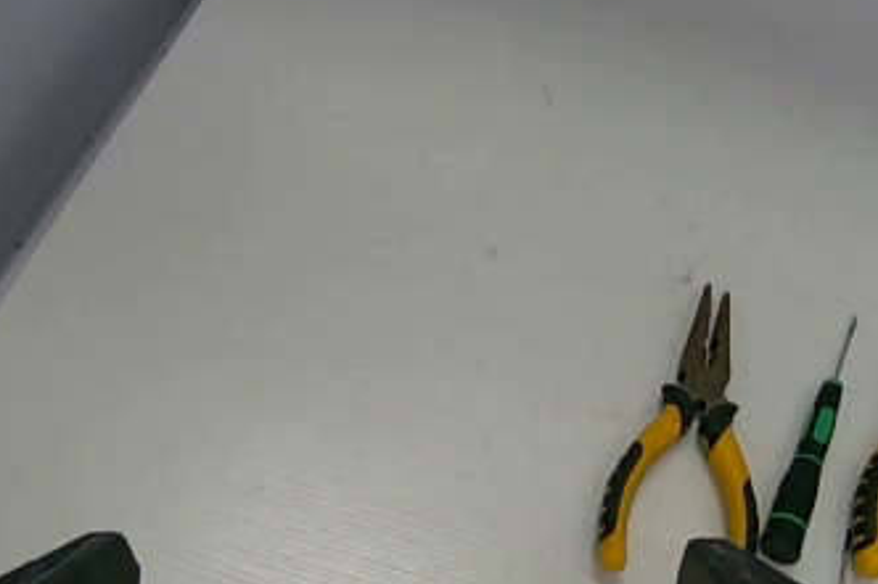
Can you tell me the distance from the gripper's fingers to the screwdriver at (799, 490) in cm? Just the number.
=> 32.7
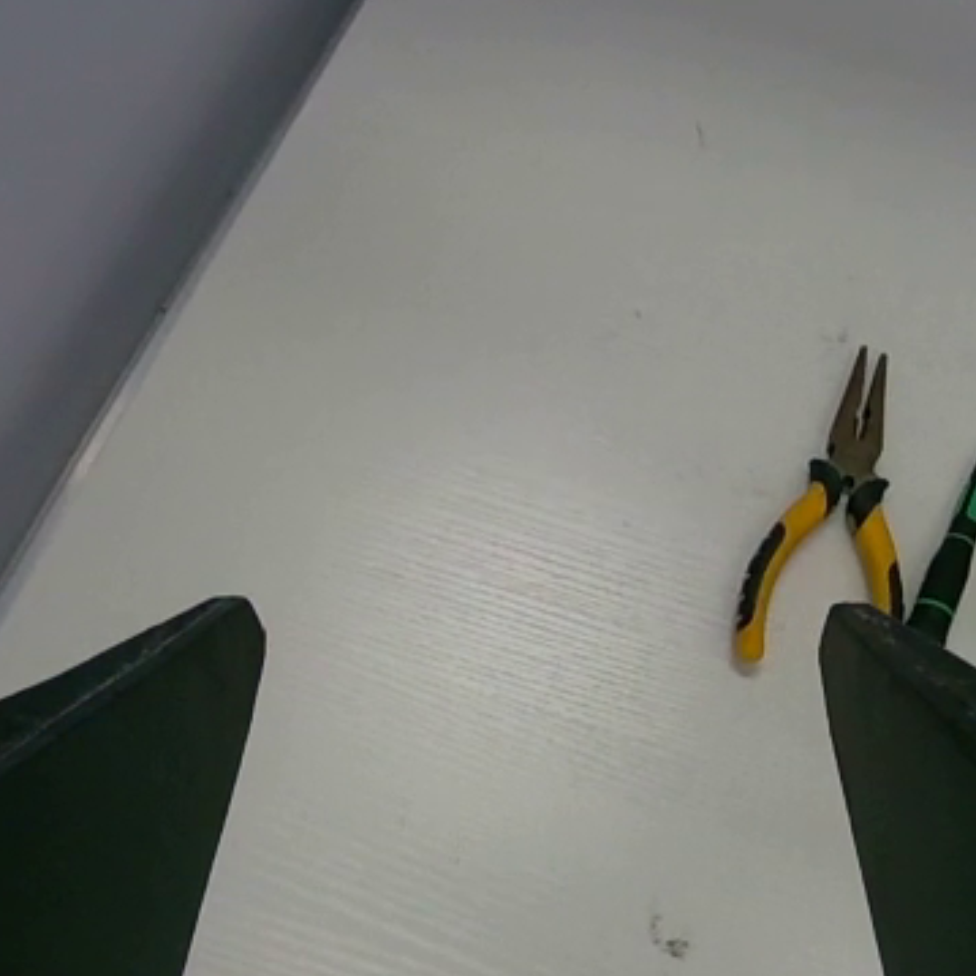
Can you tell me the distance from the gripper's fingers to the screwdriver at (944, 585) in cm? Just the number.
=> 32.3
